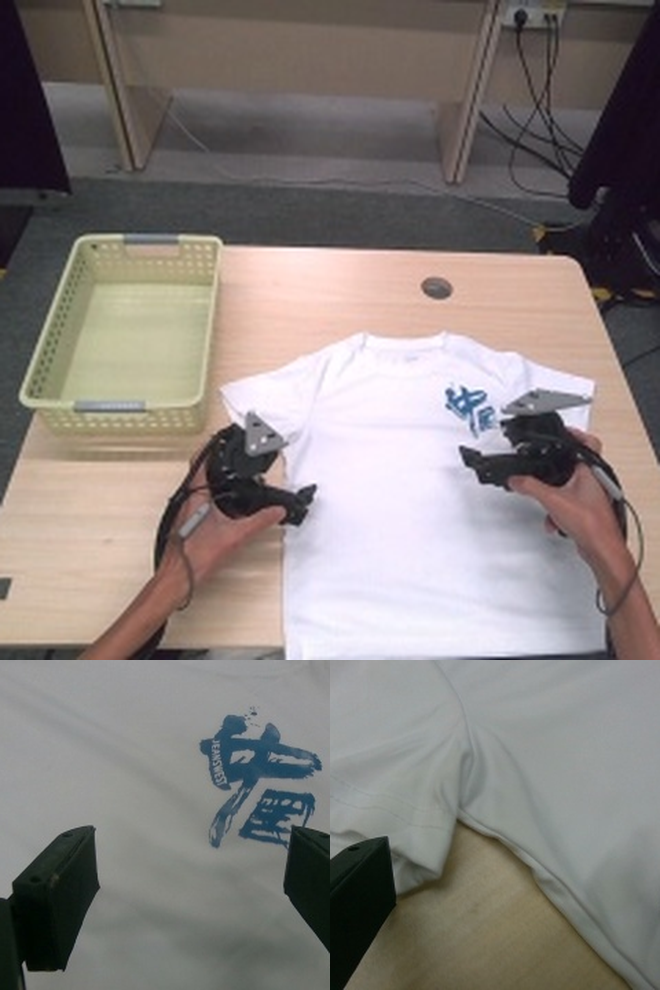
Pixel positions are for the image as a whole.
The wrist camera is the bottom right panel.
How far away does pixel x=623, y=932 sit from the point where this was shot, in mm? Around 102 mm.
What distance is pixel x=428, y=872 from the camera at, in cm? Around 10.7 cm.
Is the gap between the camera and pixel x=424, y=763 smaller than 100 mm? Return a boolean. False
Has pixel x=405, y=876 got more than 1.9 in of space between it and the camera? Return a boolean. True
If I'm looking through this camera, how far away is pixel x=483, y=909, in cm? Around 10.7 cm.
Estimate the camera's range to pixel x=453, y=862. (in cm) Around 11.5 cm.
